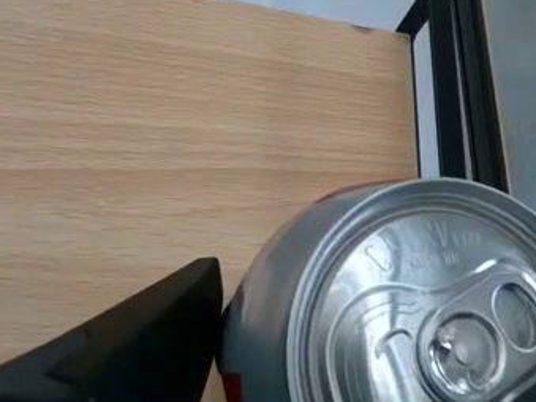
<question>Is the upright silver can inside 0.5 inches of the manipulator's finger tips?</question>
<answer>no</answer>
